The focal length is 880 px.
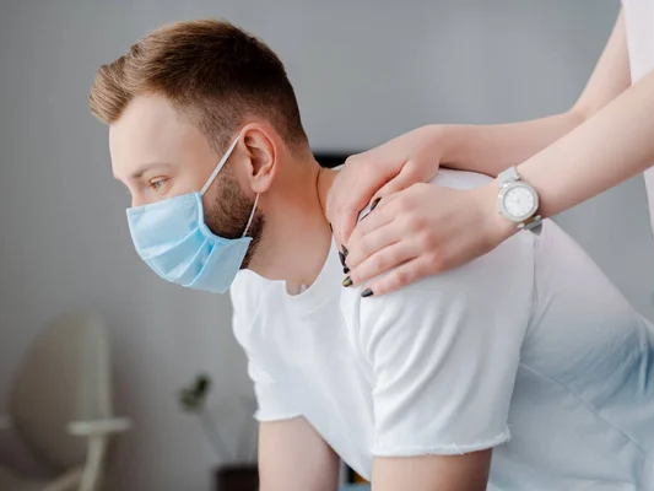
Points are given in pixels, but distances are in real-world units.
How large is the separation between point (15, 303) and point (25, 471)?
77cm

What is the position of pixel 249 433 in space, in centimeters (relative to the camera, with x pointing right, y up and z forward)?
(-38, -93, 434)

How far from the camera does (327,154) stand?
176 inches

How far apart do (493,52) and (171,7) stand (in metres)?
1.77

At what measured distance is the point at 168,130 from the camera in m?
1.23

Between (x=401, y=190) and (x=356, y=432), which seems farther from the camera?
(x=356, y=432)

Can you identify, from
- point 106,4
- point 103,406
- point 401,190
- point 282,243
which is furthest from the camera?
point 106,4

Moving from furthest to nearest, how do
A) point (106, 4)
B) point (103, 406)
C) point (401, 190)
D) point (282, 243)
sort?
point (106, 4), point (103, 406), point (282, 243), point (401, 190)

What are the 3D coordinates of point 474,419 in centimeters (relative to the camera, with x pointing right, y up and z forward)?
(17, -20, 100)

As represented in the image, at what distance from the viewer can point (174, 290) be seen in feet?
14.0

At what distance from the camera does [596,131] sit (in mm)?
875

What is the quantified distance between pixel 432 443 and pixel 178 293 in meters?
3.39

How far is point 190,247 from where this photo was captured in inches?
50.1

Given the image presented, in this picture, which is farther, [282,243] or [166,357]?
[166,357]

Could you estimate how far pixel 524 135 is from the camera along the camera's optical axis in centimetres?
127

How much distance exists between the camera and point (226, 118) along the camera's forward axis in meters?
1.26

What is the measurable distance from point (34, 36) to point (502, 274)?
12.0ft

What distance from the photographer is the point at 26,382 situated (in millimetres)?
3815

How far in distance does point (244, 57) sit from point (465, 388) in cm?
60

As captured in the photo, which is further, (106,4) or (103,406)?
(106,4)

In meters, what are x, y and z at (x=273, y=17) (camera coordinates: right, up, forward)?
(-0.28, 1.16, 4.48)

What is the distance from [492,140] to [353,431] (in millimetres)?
468

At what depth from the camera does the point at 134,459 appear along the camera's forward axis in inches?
165
